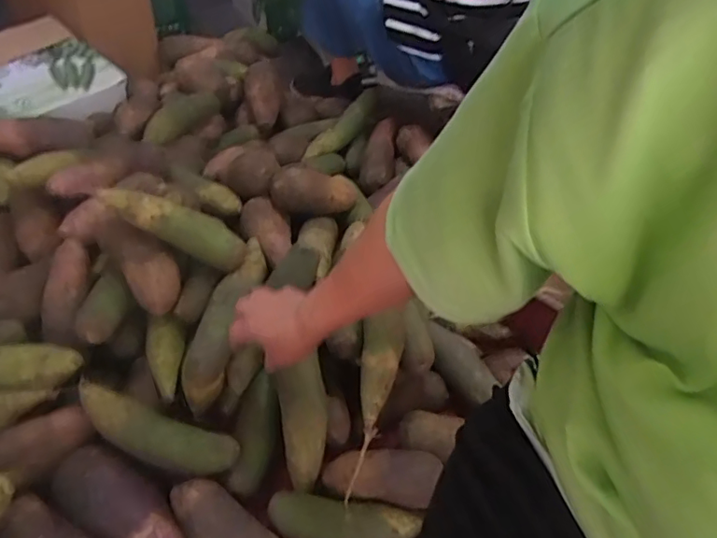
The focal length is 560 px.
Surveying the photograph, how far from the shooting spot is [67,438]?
0.645 m

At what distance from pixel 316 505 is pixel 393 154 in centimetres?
71.0

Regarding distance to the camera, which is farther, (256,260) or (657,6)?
(256,260)

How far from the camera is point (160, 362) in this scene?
0.727 metres

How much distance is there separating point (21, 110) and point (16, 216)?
0.365 meters

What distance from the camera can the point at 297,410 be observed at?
71.4cm

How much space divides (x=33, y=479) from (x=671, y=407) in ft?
2.131

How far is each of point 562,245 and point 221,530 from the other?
0.515 metres

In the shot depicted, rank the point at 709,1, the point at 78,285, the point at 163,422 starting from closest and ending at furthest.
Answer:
the point at 709,1 → the point at 163,422 → the point at 78,285

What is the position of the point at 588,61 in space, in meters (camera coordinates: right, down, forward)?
(0.078, -0.071, 0.192)

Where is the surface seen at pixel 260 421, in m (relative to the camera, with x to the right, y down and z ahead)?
(-0.123, 0.193, 0.713)

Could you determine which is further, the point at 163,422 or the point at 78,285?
the point at 78,285

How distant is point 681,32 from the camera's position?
0.167 m

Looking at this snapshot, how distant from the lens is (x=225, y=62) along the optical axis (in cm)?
132.4

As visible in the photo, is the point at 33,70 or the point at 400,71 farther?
the point at 33,70

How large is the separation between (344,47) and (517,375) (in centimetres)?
117.0

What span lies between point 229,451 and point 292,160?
659 millimetres

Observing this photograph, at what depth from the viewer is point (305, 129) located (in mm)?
1209

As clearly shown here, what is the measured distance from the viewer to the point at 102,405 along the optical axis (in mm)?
649

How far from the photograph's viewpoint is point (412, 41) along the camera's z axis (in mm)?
998

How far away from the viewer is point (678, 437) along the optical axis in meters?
0.195

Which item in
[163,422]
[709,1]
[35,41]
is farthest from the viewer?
[35,41]

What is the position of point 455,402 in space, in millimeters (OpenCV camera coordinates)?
(132, 182, 771)
